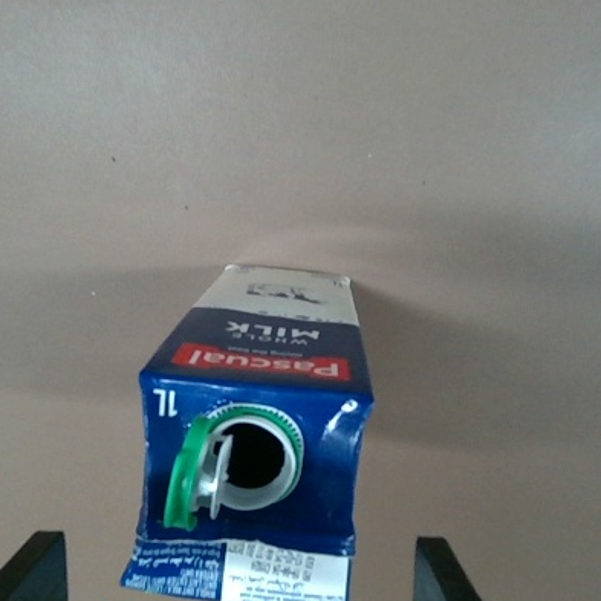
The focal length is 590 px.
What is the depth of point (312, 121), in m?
0.332
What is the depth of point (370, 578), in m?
0.426
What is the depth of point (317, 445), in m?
0.178
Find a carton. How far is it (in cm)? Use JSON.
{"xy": [254, 390], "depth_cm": 17.7}
